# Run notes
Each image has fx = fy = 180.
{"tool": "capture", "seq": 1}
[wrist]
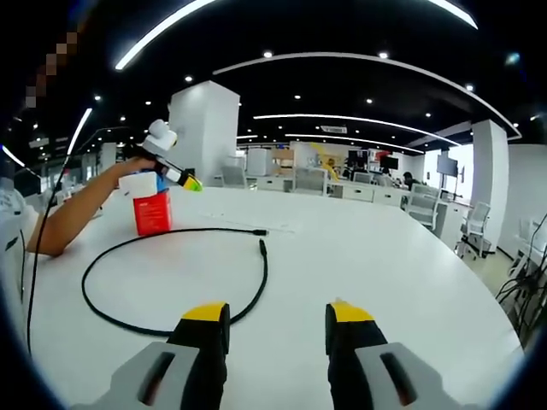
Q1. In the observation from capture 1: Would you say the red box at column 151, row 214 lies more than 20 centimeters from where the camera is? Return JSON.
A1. {"value": true}

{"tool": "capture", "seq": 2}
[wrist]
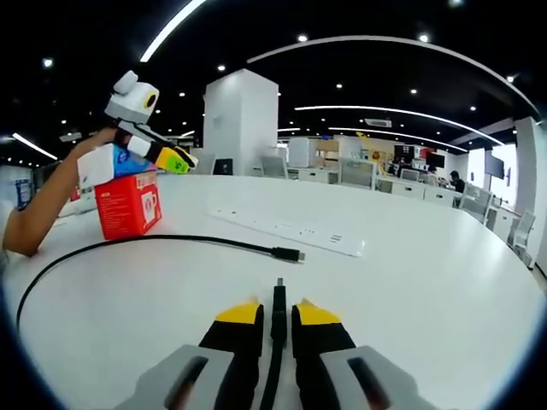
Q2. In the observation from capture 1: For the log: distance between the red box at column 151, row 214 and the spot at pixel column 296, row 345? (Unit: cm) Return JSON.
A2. {"value_cm": 39.0}

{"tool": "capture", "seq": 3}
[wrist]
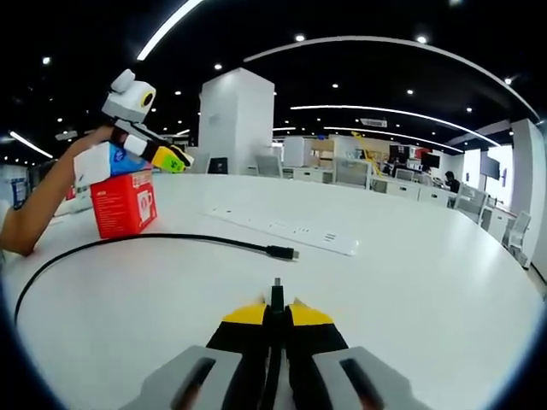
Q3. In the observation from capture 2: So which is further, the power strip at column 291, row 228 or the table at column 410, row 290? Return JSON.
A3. {"value": "power strip"}

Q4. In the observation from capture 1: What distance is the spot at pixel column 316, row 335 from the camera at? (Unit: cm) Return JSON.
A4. {"value_cm": 14.7}

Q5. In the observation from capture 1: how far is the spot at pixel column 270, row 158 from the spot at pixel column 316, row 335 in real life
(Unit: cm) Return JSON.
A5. {"value_cm": 258.9}

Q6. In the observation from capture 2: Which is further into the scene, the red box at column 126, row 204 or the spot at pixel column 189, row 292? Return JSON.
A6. {"value": "red box at column 126, row 204"}

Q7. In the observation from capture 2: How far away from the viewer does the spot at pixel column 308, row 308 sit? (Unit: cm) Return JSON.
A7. {"value_cm": 9.3}

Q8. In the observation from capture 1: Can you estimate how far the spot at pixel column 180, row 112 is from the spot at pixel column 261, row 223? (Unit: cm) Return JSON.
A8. {"value_cm": 333.4}

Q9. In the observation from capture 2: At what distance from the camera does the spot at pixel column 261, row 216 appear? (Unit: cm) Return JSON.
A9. {"value_cm": 32.5}

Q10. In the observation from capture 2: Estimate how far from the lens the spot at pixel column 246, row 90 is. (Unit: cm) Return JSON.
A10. {"value_cm": 234.6}

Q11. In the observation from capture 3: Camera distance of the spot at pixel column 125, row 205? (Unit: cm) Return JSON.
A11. {"value_cm": 19.9}

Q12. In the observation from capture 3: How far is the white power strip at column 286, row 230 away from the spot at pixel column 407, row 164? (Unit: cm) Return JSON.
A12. {"value_cm": 450.9}

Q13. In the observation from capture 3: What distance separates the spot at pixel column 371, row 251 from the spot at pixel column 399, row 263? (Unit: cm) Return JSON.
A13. {"value_cm": 4.3}

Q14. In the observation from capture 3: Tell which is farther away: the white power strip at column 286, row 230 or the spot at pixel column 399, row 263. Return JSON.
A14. {"value": "white power strip at column 286, row 230"}

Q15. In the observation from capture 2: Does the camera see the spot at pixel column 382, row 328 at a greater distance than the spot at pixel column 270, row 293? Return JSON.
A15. {"value": false}

